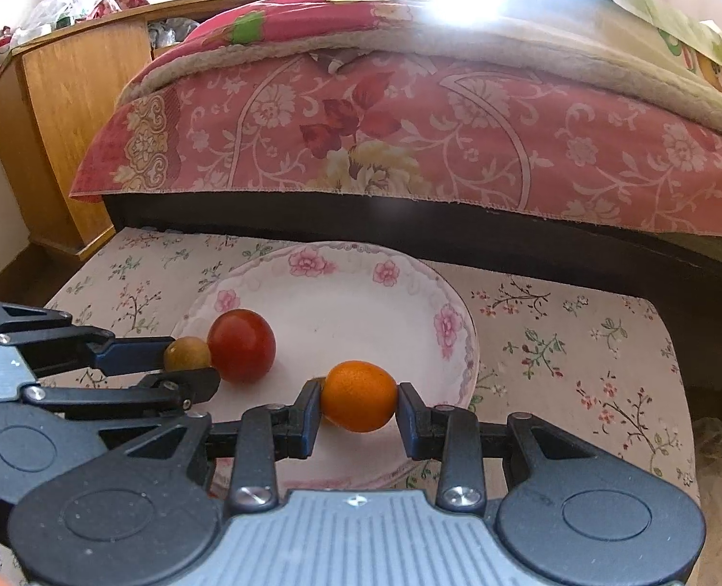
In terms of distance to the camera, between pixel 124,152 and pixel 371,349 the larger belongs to pixel 124,152.
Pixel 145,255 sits 324 millimetres from the camera.
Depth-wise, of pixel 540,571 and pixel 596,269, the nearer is pixel 540,571.
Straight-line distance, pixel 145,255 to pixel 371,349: 267 millimetres.
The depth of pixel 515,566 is 35 millimetres.
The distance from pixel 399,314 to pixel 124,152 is 355 millimetres.
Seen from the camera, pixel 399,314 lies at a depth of 225 millimetres.
